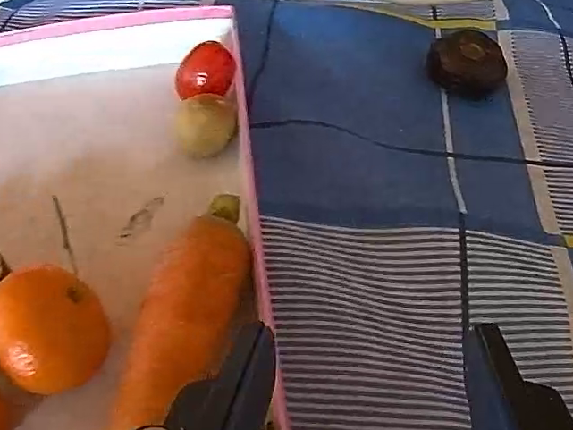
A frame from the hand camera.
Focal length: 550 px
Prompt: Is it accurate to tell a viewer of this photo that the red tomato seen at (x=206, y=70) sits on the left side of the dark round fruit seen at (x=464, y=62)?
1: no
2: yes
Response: 2

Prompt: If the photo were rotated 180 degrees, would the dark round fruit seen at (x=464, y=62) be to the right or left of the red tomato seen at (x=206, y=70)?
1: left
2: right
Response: 1

